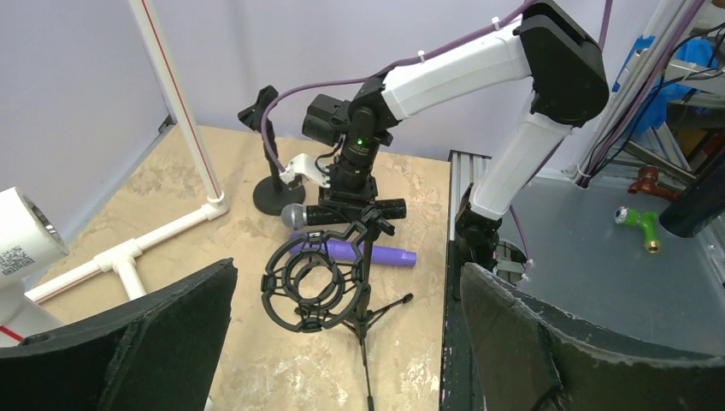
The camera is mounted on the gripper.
What distance separates the point at (658, 230) from the point at (232, 390)? (Unit: centimeters) Answer in JSON.
Answer:
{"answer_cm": 86.2}
Looking at this photo, is the point at (658, 230) or the point at (316, 309) farther from where the picture was taken? Answer in JSON.
Answer:
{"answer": "point at (658, 230)"}
distance from camera to the point at (306, 130)? (Unit: centimeters) Answer in JSON.
Answer:
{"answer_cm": 56.2}
